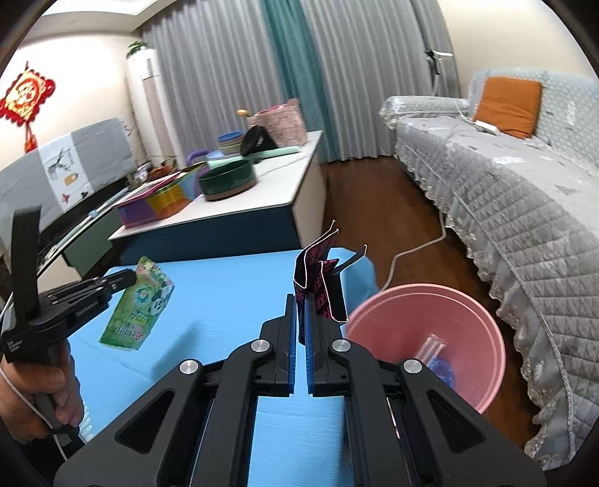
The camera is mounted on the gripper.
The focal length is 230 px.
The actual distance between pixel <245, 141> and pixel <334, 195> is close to 0.79 m.
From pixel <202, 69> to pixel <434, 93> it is 2.25 m.
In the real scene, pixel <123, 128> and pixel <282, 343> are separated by 2.21 m, point to point.
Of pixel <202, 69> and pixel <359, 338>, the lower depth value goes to pixel <359, 338>.
